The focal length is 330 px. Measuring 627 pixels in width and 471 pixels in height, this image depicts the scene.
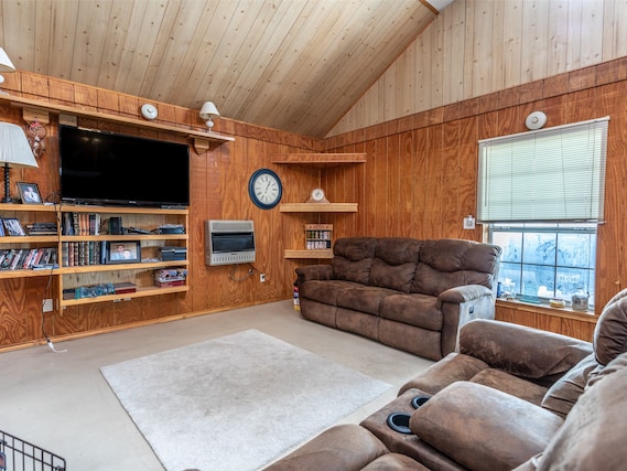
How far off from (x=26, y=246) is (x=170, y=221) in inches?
54.9

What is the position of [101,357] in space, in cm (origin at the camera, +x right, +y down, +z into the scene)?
(-188, 109, 288)

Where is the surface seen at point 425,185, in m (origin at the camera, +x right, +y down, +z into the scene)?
(1.43, -0.63, 4.19)

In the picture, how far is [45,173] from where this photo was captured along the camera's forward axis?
3.24m

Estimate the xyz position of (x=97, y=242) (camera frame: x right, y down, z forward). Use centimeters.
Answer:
(-225, 7, 336)

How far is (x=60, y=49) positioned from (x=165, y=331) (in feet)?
9.65

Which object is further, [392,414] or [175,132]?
[175,132]

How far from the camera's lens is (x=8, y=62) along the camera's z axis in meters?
2.66

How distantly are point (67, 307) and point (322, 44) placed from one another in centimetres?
404

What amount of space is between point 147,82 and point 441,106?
3.42 metres

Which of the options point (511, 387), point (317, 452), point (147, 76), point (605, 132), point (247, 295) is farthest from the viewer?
point (247, 295)

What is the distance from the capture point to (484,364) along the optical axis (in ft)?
5.75

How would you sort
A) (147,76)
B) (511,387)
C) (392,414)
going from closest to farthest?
(392,414) < (511,387) < (147,76)

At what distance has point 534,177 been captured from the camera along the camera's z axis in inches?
131

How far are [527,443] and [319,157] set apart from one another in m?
4.39

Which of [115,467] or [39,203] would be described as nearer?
[115,467]

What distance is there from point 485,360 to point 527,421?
0.89 metres

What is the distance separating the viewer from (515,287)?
3.58m

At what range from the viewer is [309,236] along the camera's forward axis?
5.41 metres

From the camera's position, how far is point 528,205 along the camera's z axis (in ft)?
11.1

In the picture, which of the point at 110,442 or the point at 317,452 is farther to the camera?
the point at 110,442

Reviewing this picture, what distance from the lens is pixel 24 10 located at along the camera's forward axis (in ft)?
8.67

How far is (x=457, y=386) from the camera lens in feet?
3.71
